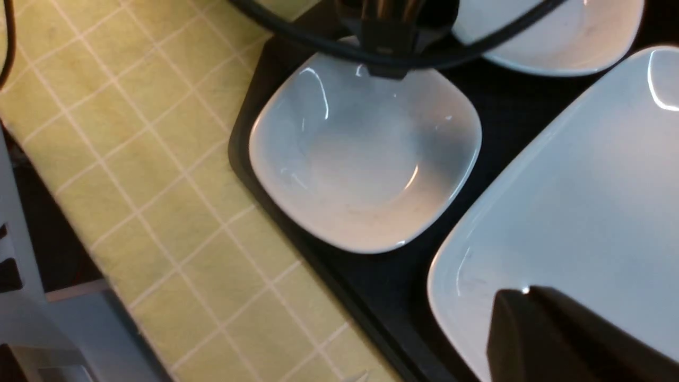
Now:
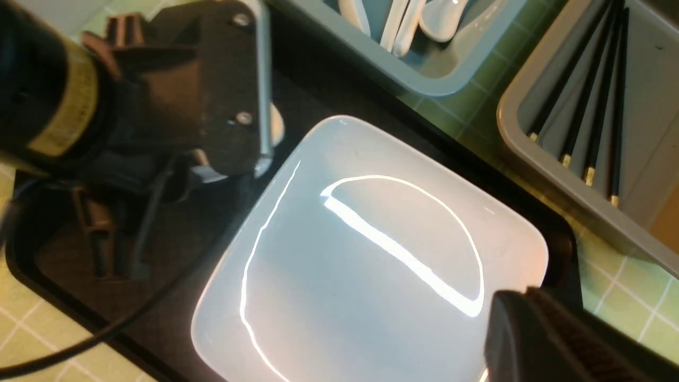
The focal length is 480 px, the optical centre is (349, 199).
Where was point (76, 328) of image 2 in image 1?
[283, 248]
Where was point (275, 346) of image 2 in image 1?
hidden
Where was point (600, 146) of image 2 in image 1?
out of view
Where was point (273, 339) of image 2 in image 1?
hidden
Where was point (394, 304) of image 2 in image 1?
out of view
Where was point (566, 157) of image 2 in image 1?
out of view
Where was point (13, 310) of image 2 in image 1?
[220, 210]
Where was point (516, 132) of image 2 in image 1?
out of view
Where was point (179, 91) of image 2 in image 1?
moved
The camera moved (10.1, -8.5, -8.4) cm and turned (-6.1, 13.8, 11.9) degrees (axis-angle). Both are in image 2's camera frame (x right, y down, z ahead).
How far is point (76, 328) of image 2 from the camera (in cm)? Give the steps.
Match in image 1: (283, 248)
Lens distortion: small
With the camera's turn undone = (283, 248) rotated by (6.1, -13.8, -11.9) degrees = (167, 224)
Shift in y = 224 − 328 = -104 px
Pixels from centre = 224 − 199 = 25 px
Depth = (focal length × move down − pixels from centre × move ahead) / shift = (480 × (-8.5) − 25 × (-8.4)) / (-104) = (-4080 − (-210)) / (-104) = -3870 / (-104) = 37.2 cm
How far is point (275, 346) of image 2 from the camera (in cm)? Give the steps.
Match in image 1: hidden, so can't triangulate
Depth ≈ 38.2 cm
